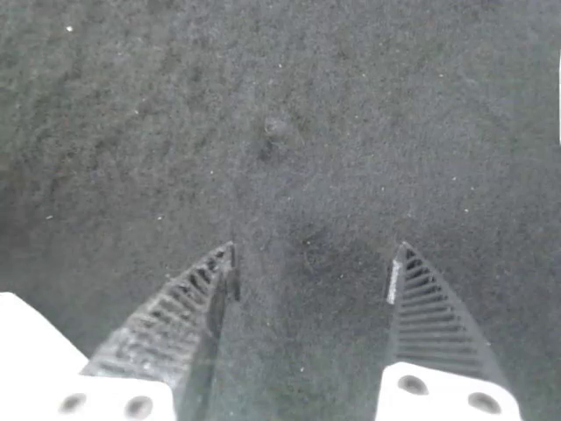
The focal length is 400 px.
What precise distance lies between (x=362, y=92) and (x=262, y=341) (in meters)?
0.100

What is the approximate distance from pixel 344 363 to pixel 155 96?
0.403 feet

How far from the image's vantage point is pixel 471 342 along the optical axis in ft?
0.283

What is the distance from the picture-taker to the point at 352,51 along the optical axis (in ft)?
0.495

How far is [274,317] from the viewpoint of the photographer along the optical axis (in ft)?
0.480

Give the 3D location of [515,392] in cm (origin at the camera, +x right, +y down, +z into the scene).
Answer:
(8.3, 6.5, 13.8)

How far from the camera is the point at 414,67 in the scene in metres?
0.149

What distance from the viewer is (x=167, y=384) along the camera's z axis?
7.8cm

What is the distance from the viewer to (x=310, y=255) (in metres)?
0.147

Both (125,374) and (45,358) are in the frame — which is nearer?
(125,374)

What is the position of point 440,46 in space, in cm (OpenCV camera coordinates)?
(6.1, -5.8, 14.9)

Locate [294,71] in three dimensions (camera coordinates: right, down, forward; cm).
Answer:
(0.7, -5.1, 15.2)

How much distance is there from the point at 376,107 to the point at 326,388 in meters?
0.104

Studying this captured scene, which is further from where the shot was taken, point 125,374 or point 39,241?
point 39,241

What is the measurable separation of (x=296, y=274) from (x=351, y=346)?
3.2 centimetres

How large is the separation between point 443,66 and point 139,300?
0.143 m

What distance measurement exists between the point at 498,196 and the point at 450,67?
5.0 centimetres

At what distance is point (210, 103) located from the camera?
0.504 ft

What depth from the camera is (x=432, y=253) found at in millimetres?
144

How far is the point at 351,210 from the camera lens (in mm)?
147

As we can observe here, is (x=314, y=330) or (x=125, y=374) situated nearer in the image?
(x=125, y=374)
